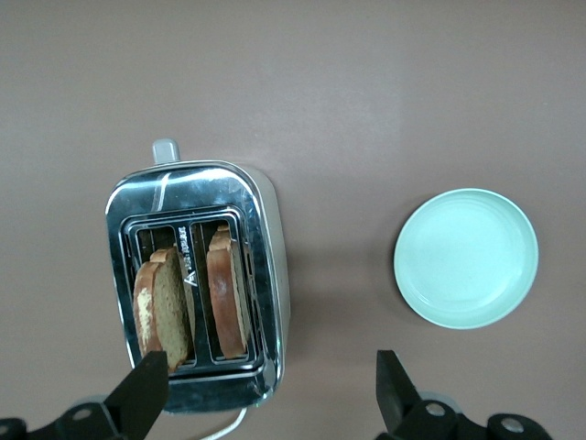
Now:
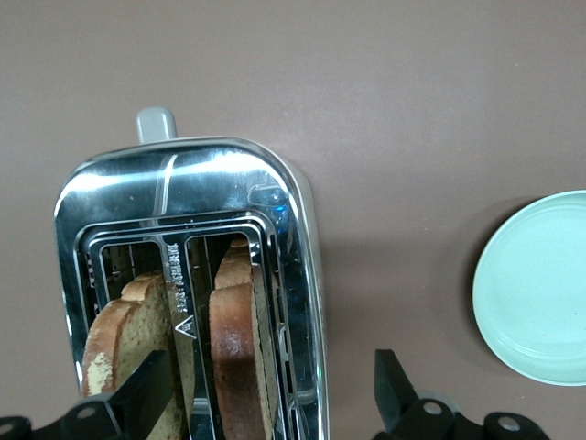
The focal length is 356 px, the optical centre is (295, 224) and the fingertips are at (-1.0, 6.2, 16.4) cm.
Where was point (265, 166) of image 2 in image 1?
[237, 178]
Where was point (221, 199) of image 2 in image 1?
[211, 199]
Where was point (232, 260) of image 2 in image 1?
[218, 237]
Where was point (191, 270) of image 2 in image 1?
[194, 243]
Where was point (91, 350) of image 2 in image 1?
[138, 287]
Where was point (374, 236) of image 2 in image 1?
[324, 225]
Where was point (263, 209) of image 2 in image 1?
[237, 204]
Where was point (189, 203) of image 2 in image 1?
[192, 202]
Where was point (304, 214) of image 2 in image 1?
[263, 207]
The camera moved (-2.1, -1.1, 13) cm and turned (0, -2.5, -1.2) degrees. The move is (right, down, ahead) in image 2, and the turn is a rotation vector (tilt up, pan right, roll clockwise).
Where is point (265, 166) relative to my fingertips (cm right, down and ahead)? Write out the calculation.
Match in image 1: (237, 178)
Lens distortion: small
Corrected for the turn = (237, 178) rotated by (0, 2.5, 1.2) degrees = (254, 177)
Shift in x = 254 − 265 = -11 px
Pixels from centre = 254 − 295 = -41 px
Depth = (focal length × move right − pixels from centre × move ahead) / shift = (356 × (-2.1) − (-41) × 13) / (-11) = (-747.6 − (-533)) / (-11) = -214.6 / (-11) = 19.5 cm
Right of the camera = (x − centre x) × depth / focal length = (265 − 295) × 19.5 / 356 = -1.6 cm
Down from the camera = (y − centre y) × depth / focal length = (166 − 224) × 19.5 / 356 = -3.2 cm
Offset = (right, down, depth) − fingertips = (-1.6, -3.2, 19.5) − (-1.0, 6.2, 16.4) = (-0.6, -9.4, 3.1) cm
Would the fingertips close on that exact spot? no
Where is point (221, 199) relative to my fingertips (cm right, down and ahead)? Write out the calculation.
Match in image 1: (211, 199)
Lens distortion: small
Corrected for the turn = (211, 199) rotated by (0, 2.5, 1.2) degrees = (228, 198)
Shift in x = 228 − 221 = 7 px, too small to triangulate
Estimated depth ≈ 19.4 cm
Right of the camera = (x − centre x) × depth / focal length = (221 − 295) × 19.4 / 356 = -4.0 cm
Down from the camera = (y − centre y) × depth / focal length = (199 − 224) × 19.4 / 356 = -1.4 cm
Offset = (right, down, depth) − fingertips = (-4.0, -1.4, 19.4) − (-1.0, 6.2, 16.4) = (-3.0, -7.6, 3.0) cm
Would the fingertips close on that exact spot? no
